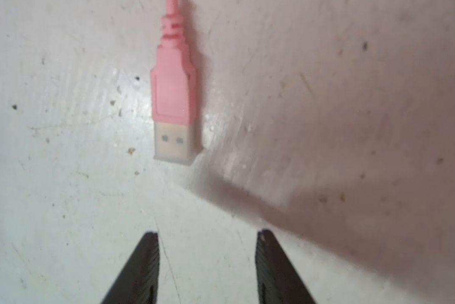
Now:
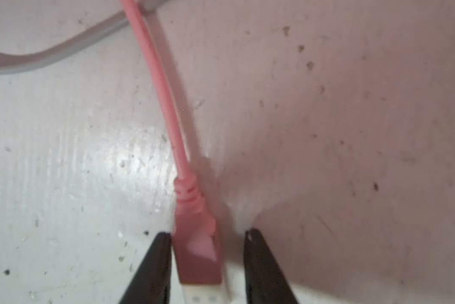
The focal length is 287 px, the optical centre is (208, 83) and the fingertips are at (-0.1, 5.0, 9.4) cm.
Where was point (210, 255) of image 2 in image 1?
[183, 91]
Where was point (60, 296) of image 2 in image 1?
[56, 135]
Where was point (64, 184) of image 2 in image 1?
[70, 23]
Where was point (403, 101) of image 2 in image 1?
out of view
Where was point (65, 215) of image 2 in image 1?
[68, 55]
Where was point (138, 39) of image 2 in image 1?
out of view
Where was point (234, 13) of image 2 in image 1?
out of view
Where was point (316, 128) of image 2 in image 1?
out of view
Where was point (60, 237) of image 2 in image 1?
[62, 76]
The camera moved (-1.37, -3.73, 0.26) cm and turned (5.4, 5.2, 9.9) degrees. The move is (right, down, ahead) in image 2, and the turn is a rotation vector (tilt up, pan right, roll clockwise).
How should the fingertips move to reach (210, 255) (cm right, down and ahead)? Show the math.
Same point in image 1: (183, 91)
Lens distortion: small, but non-square pixels can throw off triangulation
Depth by eye ≈ 9.1 cm
Right of the camera ≈ 0.1 cm
Down from the camera ≈ 5.1 cm
Offset = (right, down, depth) - fingertips = (0.1, 5.1, 9.1) - (-0.1, 5.0, 9.4) = (0.2, 0.1, -0.3) cm
Between the fingers? yes
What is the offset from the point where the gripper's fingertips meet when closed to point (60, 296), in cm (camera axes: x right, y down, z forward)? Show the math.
Same point in image 1: (56, 135)
Lens distortion: small, but non-square pixels can throw off triangulation
Depth by eye ≈ 12.2 cm
Right of the camera ≈ -6.3 cm
Down from the camera ≈ 8.5 cm
Offset = (right, down, depth) - fingertips = (-6.3, 8.5, 12.2) - (-0.1, 5.0, 9.4) = (-6.2, 3.5, 2.8) cm
Between the fingers? no
